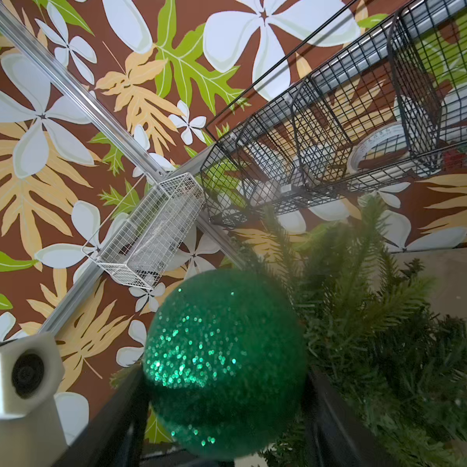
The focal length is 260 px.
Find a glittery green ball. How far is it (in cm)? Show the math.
Position in the image: (225, 360)
Endpoints: (147, 382), (304, 345)
Size in pixels = √((304 - 147)² + (382 - 345)²) = 161 px
Actual size ≈ 5.1 cm
Distance = focal length · actual size / size in pixels = 260 · 5.1 / 161 = 8.2 cm
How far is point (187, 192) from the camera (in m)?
0.687
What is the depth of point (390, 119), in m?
0.388
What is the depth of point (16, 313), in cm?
52.9
